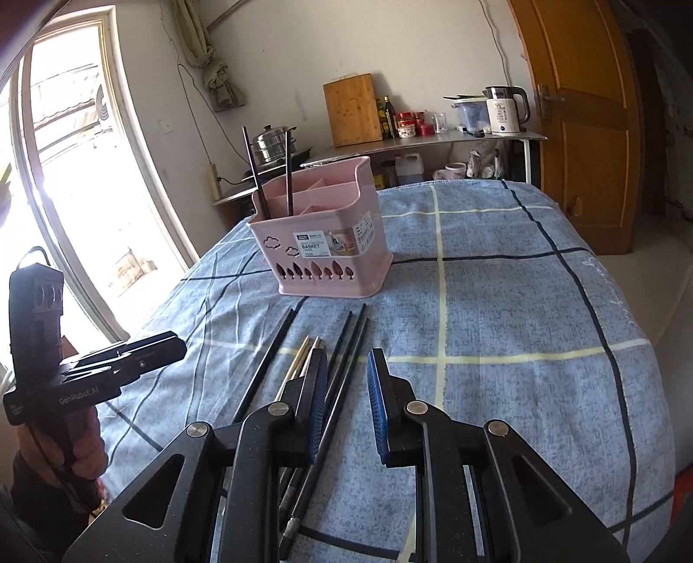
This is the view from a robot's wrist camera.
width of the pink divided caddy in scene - 6.0 inches
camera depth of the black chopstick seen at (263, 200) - 12.8 inches
